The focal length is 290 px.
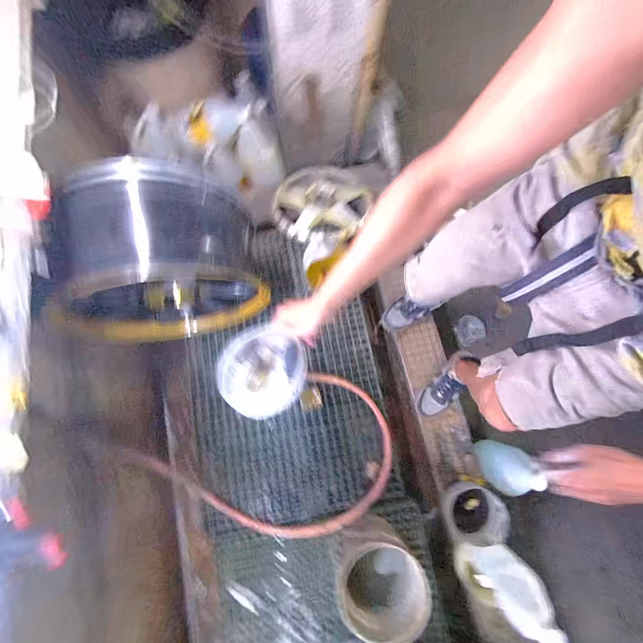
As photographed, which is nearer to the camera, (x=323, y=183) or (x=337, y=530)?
(x=337, y=530)

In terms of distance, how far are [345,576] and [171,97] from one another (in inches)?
64.42

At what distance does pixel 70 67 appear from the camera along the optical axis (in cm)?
89.5

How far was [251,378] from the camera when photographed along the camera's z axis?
1.812 feet

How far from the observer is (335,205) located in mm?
1059

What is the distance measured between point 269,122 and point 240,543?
139.4 centimetres

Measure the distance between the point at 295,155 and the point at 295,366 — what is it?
0.99 m

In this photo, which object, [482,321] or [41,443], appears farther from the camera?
[482,321]

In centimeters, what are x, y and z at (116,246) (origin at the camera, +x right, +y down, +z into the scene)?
(-40.9, -14.9, 58.1)

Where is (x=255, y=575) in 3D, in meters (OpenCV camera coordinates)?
(-0.186, 0.719, 0.823)

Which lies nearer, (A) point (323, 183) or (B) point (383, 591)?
(B) point (383, 591)

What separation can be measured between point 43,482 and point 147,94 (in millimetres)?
1256

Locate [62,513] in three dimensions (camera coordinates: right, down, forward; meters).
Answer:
(-0.605, 0.448, 0.680)

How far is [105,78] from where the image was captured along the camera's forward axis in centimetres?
95.0

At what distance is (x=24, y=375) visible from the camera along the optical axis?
0.35 m

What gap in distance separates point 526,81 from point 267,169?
1152mm

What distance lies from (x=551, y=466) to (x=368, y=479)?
523mm

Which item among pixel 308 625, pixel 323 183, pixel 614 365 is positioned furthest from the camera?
pixel 323 183

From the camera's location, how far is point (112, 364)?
0.85 metres

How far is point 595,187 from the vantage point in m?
0.37

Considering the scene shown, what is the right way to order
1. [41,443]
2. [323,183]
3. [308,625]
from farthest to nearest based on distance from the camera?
[323,183]
[308,625]
[41,443]

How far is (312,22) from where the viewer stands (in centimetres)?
70.7

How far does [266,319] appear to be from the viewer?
960 millimetres
